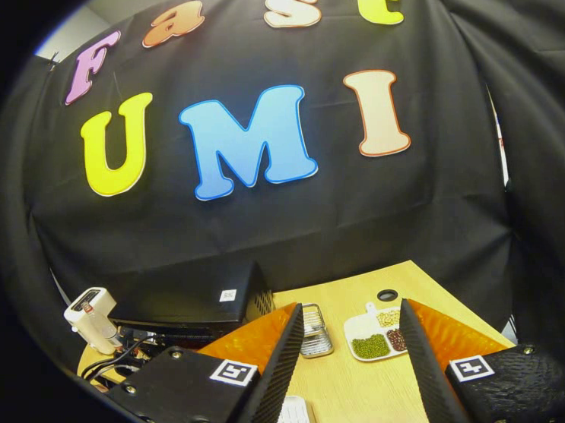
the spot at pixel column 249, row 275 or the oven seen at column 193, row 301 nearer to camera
the oven seen at column 193, row 301
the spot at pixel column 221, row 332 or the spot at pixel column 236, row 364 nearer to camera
the spot at pixel column 236, row 364
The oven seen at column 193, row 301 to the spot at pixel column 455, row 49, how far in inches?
43.8 inches
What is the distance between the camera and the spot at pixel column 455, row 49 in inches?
19.7 inches
